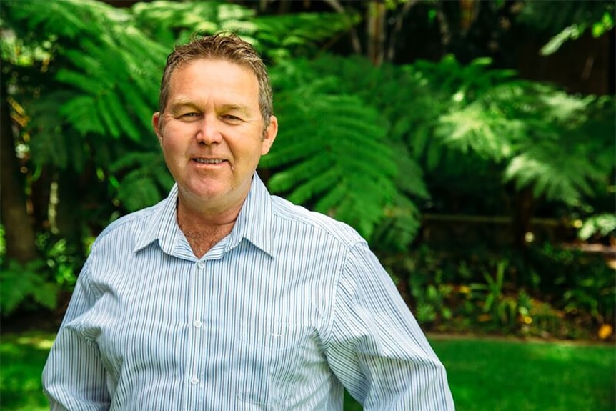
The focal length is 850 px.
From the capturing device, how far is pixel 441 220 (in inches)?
317

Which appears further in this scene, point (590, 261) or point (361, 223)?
point (590, 261)

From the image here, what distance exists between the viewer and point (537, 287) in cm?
680

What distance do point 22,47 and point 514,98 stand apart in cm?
350

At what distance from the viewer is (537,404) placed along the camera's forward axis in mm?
4738

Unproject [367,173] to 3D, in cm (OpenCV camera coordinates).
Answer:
(35, -19, 497)

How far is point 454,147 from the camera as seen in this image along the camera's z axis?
5.48 m

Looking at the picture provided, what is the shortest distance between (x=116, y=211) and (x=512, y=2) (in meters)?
4.34

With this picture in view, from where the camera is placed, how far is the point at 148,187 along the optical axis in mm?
4941

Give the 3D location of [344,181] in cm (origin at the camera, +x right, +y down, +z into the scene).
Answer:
(21, -14, 485)

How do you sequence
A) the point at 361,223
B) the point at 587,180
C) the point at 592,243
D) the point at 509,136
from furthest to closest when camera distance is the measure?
the point at 592,243 > the point at 587,180 > the point at 509,136 > the point at 361,223

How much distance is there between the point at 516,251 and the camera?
7262mm

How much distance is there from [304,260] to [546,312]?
479 cm

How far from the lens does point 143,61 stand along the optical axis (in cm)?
523

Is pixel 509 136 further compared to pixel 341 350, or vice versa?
pixel 509 136

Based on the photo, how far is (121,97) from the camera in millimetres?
5082

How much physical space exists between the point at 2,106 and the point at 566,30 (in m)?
4.26

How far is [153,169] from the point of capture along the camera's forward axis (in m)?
5.07

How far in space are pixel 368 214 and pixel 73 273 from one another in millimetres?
2858

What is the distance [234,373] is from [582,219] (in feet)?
23.7

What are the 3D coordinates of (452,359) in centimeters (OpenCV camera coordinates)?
(92, 97, 540)

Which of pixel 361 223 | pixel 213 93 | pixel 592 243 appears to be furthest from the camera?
pixel 592 243

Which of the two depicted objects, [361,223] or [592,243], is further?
[592,243]
